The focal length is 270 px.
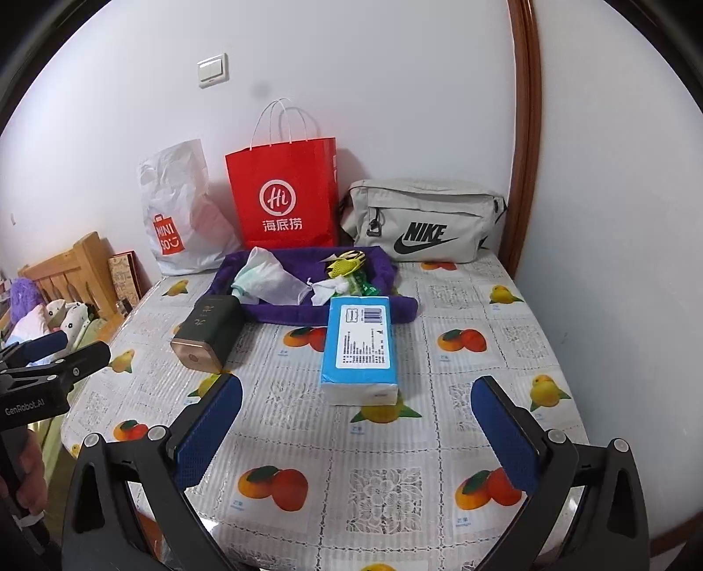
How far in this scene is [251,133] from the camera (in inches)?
21.89

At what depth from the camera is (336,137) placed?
57.3cm

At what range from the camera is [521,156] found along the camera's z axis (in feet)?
1.766

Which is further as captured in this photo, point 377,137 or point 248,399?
point 377,137

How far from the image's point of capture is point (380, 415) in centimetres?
31.4

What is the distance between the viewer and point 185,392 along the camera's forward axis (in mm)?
334

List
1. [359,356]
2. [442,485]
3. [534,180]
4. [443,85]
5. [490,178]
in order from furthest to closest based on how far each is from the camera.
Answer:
[490,178], [534,180], [443,85], [359,356], [442,485]

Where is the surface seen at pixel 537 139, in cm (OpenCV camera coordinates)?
(45.8, -40.5, 48.4)

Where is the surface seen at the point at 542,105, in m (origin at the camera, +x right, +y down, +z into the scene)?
(0.464, -0.485, 0.423)

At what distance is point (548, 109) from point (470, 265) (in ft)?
1.541

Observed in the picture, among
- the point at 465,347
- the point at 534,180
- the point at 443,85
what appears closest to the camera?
the point at 465,347

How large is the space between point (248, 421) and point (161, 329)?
0.311m

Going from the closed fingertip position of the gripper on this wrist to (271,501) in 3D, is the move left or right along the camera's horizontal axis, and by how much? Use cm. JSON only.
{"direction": "left", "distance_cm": 9.5}

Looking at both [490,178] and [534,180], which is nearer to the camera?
[534,180]

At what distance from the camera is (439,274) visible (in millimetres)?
566

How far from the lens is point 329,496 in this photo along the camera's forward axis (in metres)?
0.232

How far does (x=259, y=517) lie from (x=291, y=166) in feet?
1.935

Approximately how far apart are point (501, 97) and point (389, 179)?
1.302 ft

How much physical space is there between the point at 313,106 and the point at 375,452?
698 millimetres

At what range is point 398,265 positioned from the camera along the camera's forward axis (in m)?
0.604

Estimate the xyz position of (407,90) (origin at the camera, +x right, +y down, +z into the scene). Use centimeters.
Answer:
(11.9, -49.6, 49.7)

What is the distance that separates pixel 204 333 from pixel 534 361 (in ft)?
1.687

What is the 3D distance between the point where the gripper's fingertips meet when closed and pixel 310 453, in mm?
212

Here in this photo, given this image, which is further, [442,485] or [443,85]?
[443,85]

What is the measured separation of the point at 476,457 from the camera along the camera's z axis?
10.03 inches

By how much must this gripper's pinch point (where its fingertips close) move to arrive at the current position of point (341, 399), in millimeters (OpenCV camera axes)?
(-21, 88, 188)

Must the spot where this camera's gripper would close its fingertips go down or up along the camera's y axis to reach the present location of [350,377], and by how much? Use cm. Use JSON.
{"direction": "down", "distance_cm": 5.3}
